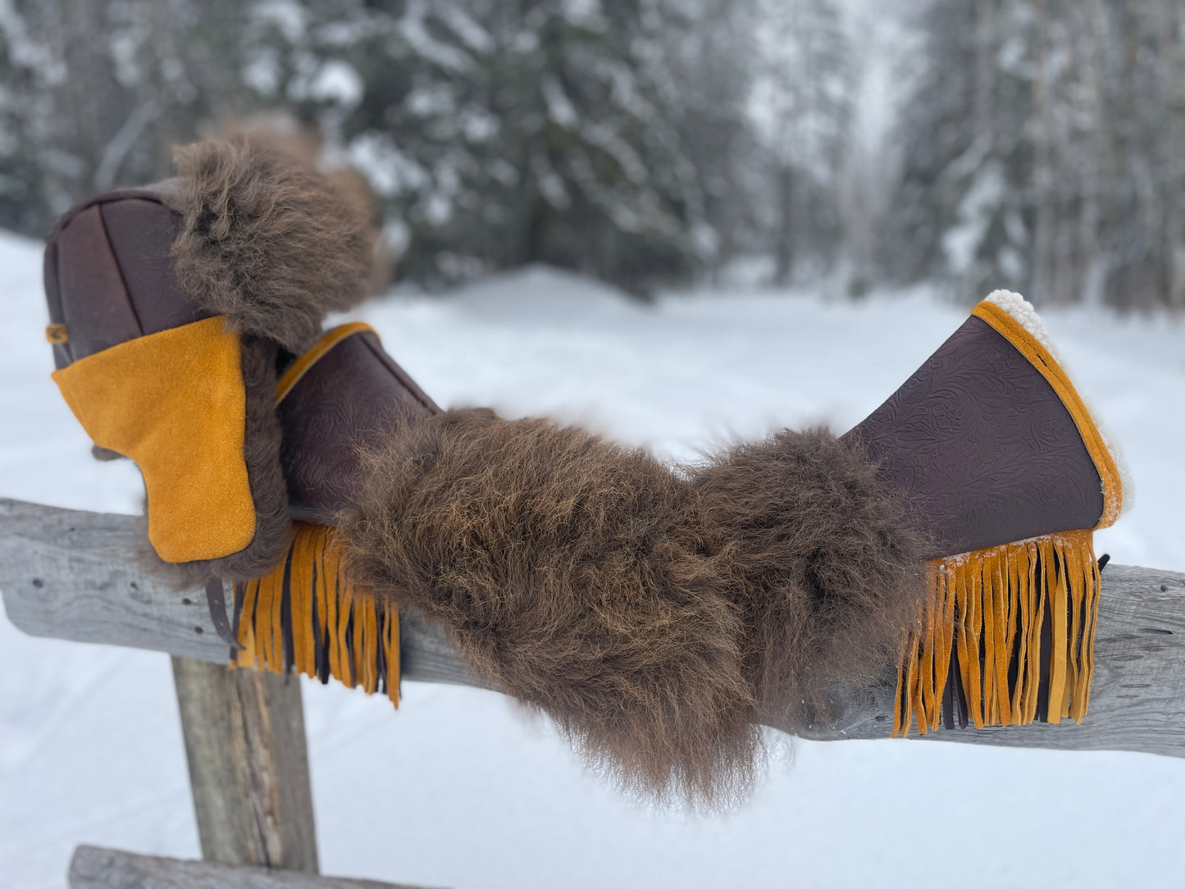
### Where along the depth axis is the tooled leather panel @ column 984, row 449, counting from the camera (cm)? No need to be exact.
54 cm, roughly.

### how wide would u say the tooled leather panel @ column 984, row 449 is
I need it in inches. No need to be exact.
Around 6 in, I'd say.

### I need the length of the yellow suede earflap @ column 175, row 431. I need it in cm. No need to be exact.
Around 15 cm long.

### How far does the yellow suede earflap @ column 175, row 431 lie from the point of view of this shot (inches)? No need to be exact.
23 in, roughly.

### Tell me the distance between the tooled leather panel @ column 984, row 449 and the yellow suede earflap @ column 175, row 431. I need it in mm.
Just about 514 mm.

